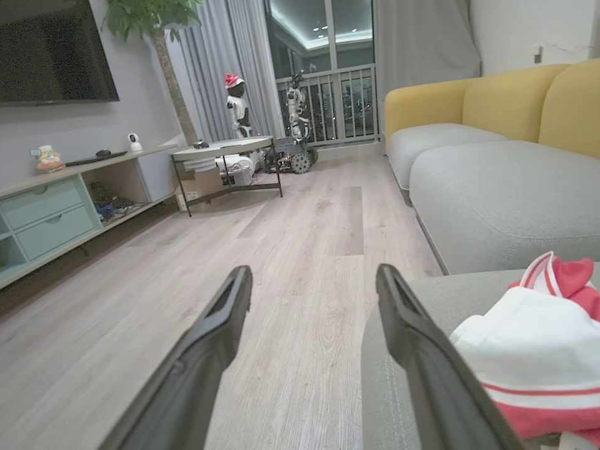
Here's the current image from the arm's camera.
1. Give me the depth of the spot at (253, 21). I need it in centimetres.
Around 338 cm.
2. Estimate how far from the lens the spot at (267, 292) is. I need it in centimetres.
Close to 122 cm.
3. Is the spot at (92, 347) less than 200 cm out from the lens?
yes
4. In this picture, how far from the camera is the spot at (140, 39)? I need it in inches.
Roughly 107 in.
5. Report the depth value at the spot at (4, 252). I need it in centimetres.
Around 143 cm.
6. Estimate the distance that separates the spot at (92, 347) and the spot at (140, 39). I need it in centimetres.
approx 268 cm
